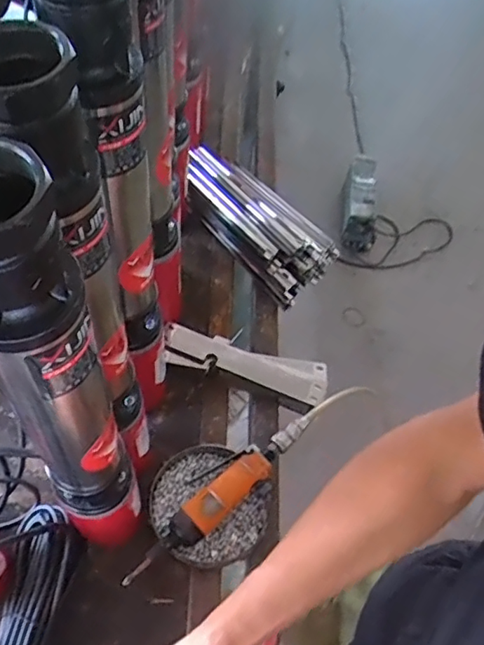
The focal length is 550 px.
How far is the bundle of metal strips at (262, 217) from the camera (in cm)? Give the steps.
Edges: (189, 151), (316, 283)
Physical size ~ 28.7 cm
Size in the image = sqrt((316 - 189)**2 + (283 - 151)**2) = 183 px
Distance = focal length * physical size / size in the image = 550 * 28.7 / 183 = 86.3 cm
